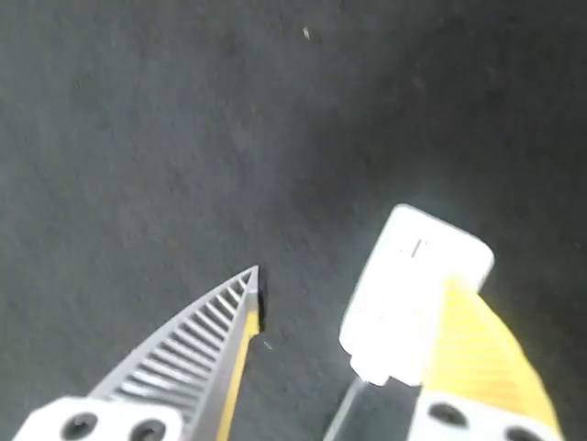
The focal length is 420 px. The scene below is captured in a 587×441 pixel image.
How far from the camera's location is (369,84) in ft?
0.437

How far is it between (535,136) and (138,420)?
0.413ft

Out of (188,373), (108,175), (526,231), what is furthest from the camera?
(108,175)

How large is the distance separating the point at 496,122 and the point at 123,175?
130 millimetres

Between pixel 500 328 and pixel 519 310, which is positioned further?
pixel 519 310

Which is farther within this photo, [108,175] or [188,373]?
[108,175]

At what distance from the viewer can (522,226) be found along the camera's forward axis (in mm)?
127

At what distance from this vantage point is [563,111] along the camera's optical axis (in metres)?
0.121

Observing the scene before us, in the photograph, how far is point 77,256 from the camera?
6.64 inches

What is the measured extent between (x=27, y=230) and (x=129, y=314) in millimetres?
56

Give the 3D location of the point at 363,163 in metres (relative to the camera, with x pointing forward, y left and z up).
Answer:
(0.136, -0.026, 0.017)

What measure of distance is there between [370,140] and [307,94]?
0.084 ft

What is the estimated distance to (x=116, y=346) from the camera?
16.9 centimetres

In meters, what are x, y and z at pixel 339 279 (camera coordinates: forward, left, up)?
(0.143, -0.019, -0.022)

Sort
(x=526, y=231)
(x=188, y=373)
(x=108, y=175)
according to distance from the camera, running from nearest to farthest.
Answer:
(x=188, y=373), (x=526, y=231), (x=108, y=175)

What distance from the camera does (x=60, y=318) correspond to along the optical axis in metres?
0.174

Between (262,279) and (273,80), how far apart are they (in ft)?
0.228

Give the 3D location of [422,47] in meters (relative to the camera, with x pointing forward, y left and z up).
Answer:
(0.128, -0.042, 0.051)

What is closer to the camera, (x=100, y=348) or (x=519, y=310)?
(x=519, y=310)

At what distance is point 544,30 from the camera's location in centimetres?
12.0

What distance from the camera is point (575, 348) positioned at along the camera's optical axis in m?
0.128

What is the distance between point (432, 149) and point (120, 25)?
0.387ft

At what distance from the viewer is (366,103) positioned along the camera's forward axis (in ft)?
0.440
